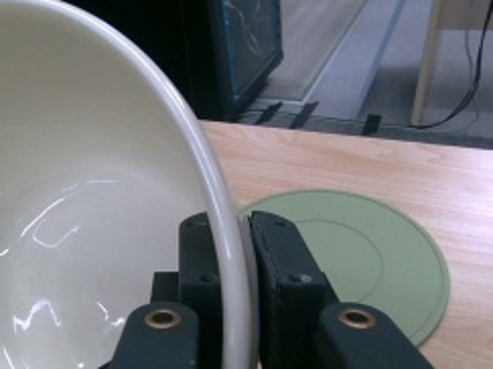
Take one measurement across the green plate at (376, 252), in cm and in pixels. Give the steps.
Real span ≈ 14.2 cm
Edges: (273, 197), (447, 301)
Span in the image = √((447 − 273)² + (301 − 197)²) = 203 px
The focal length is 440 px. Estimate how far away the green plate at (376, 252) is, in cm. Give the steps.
Distance = focal length × real span ÷ span in the image = 440 × 14.2 ÷ 203 = 30.8 cm
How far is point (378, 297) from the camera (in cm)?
26.6
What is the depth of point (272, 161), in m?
0.40
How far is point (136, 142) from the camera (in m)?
0.14
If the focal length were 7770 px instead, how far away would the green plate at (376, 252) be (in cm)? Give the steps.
Distance = focal length × real span ÷ span in the image = 7770 × 14.2 ÷ 203 = 543.5 cm
